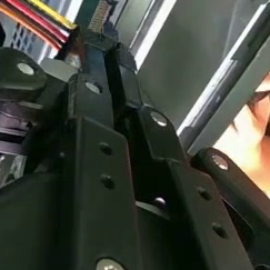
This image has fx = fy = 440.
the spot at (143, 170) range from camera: 11.0 centimetres
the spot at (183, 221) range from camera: 8.9 centimetres
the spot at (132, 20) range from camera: 18.3 centimetres
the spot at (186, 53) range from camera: 25.5 centimetres
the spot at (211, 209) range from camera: 9.4 centimetres
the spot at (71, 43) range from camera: 14.7 centimetres
